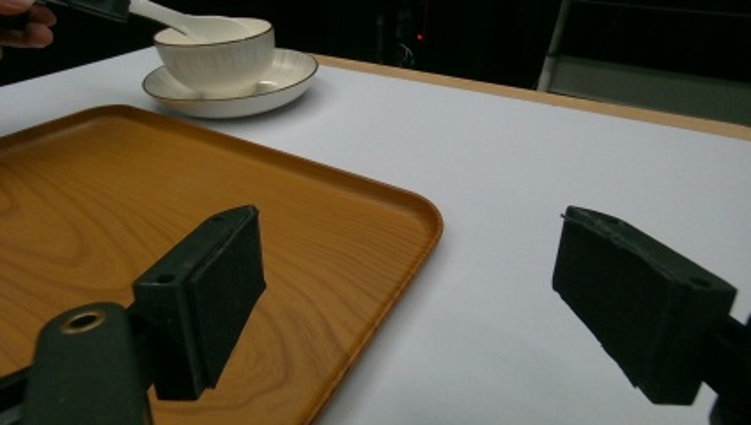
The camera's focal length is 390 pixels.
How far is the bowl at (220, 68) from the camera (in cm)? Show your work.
Actual span ~ 10.7 cm
Edge pixels: (165, 64), (273, 53)
Apparent span = sqrt((273 - 165)**2 + (64 - 53)**2) = 109 px
Distance from the camera = focal length * actual span / apparent span = 390 * 10.7 / 109 = 38.3 cm
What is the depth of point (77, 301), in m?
0.21
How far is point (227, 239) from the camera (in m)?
0.08
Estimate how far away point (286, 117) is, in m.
0.39
